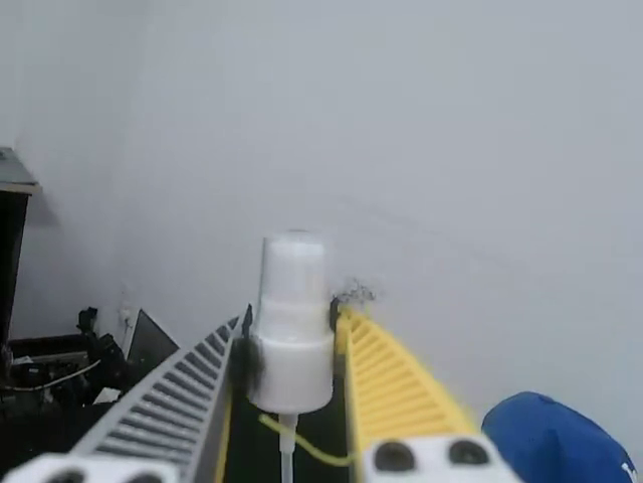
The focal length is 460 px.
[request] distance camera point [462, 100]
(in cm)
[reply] 47.5 cm
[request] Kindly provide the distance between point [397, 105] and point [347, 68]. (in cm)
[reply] 9.3 cm
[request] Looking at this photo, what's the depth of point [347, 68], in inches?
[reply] 22.5 in
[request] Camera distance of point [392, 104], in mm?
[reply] 529 mm
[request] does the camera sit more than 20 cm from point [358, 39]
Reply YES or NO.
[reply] YES
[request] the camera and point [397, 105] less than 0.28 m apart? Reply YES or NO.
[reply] NO
